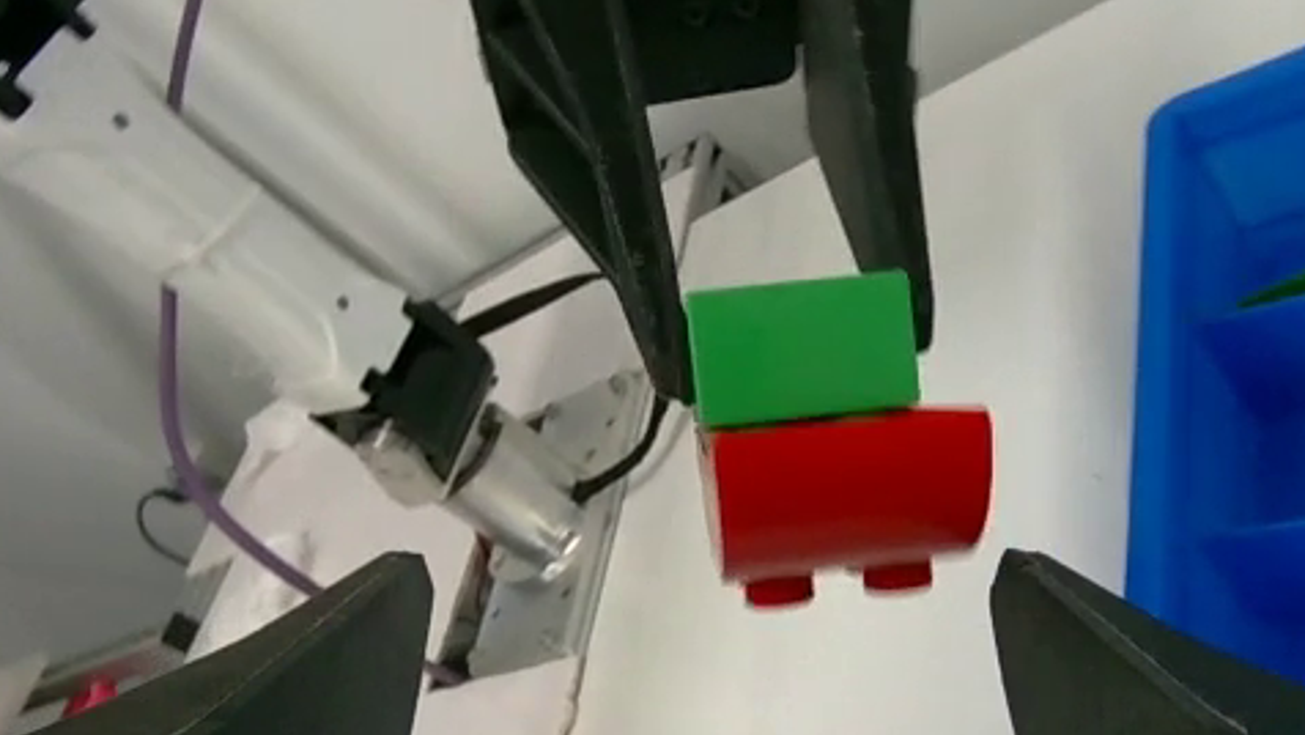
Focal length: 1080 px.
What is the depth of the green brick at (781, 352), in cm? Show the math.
Real size ≈ 3.2 cm
Edges: (694, 362), (914, 338)
Size in pixels = √((914 - 694)² + (362 - 338)²) = 221 px
Distance = focal length · real size / size in pixels = 1080 · 3.2 / 221 = 15.6 cm
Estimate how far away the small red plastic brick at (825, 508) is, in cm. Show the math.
Real size ≈ 3.3 cm
Edges: (712, 522), (987, 490)
Size in pixels = √((987 - 712)² + (522 - 490)²) = 277 px
Distance = focal length · real size / size in pixels = 1080 · 3.3 / 277 = 12.9 cm
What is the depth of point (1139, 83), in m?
0.55
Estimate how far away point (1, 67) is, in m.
0.41
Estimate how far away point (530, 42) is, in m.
0.20
